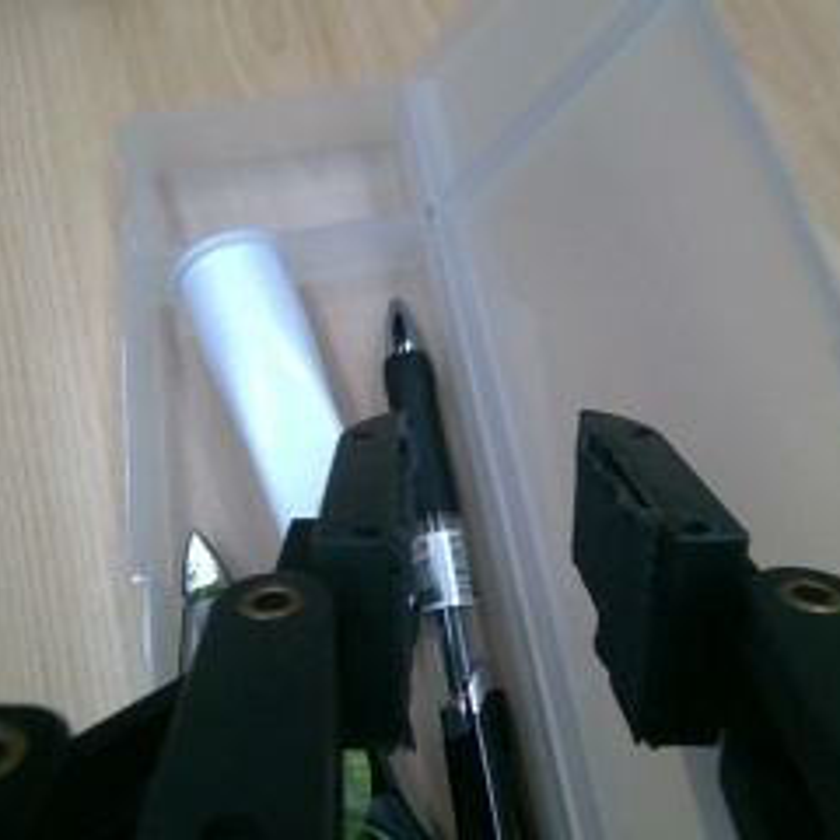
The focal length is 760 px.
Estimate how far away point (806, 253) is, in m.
0.195
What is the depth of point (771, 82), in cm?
21.8
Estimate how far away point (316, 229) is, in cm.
18.1
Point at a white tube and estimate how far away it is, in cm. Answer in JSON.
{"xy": [257, 369], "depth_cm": 16.1}
